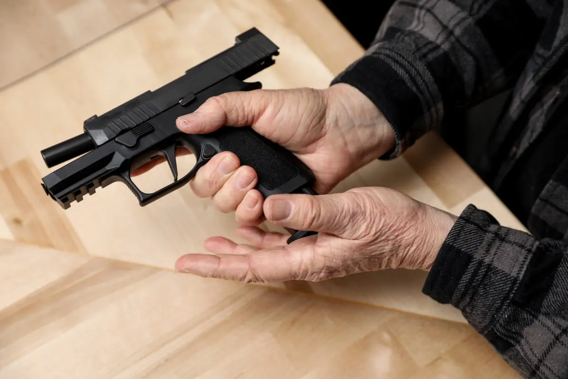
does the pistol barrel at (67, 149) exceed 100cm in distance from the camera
No
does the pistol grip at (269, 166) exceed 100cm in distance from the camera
No
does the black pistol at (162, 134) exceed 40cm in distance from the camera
Yes
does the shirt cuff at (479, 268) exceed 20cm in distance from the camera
Yes
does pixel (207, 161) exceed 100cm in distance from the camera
No
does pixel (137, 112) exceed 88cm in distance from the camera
No
